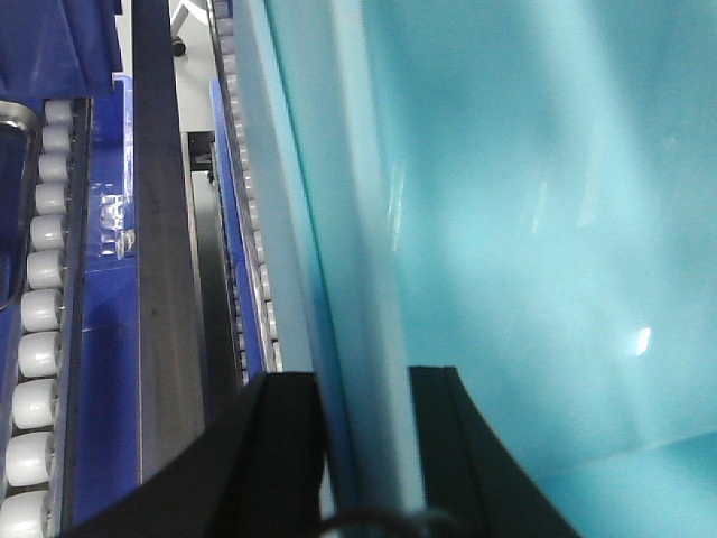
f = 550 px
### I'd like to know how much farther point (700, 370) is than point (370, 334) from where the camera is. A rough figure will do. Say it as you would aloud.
fourteen centimetres

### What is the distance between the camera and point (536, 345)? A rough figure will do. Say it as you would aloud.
twenty-two centimetres

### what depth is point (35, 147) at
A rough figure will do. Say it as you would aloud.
forty-nine centimetres

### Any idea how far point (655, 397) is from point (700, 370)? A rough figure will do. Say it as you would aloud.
two centimetres

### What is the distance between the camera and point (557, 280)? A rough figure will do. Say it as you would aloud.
twenty-two centimetres

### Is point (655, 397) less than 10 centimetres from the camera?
no

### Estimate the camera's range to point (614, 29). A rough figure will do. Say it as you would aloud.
twenty-three centimetres

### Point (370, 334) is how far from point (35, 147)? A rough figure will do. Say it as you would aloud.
fifty centimetres

